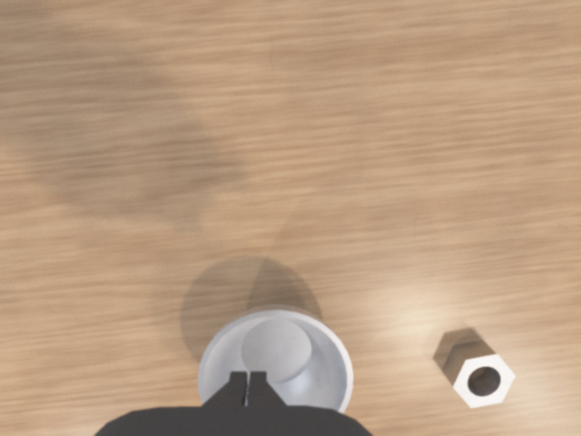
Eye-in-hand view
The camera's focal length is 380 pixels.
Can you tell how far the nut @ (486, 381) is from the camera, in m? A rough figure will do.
~0.24 m.
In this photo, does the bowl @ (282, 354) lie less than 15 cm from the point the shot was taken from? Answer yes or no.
No.
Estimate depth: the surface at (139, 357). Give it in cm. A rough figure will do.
~23 cm.
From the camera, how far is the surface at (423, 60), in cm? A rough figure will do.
~20 cm.
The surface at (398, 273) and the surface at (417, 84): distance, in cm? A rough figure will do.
~11 cm.
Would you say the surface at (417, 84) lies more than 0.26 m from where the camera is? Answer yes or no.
No.
